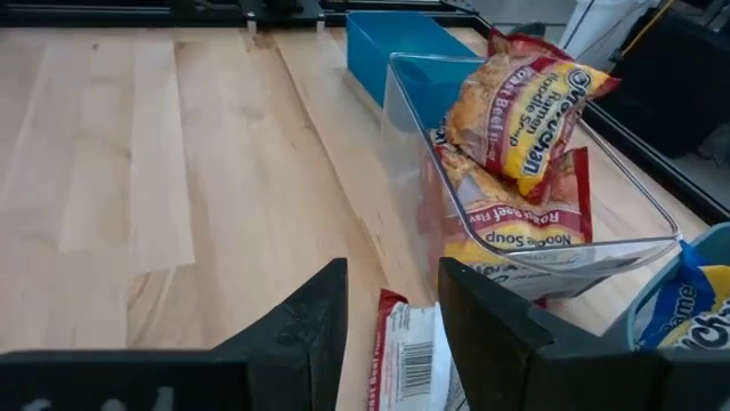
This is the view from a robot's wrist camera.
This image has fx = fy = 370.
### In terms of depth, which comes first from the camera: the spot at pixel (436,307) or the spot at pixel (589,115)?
spot at pixel (436,307)

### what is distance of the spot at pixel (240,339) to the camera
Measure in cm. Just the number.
6.2

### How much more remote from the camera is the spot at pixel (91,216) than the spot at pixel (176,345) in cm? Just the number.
5.5

